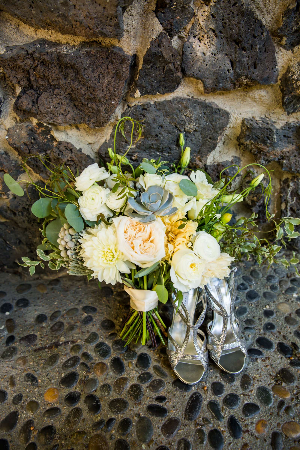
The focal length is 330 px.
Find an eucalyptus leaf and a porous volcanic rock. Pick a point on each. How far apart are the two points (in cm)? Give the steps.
Eucalyptus leaf: at (74, 217), depth ≈ 68.7 cm
Porous volcanic rock: at (170, 127), depth ≈ 82.2 cm
Gap across the image ≈ 30.9 cm
Depth gap = 82.2 - 68.7 = 13.5 cm
Distance = √(gap across the image² + depth gap²) = √(30.9² + 13.5²) = 33.7 cm
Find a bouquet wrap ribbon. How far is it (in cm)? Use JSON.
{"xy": [142, 299], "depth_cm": 75.4}
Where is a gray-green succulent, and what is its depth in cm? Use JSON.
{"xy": [152, 204], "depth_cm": 64.8}
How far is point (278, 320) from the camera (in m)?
0.898
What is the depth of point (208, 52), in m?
0.755
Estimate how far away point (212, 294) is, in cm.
83.7
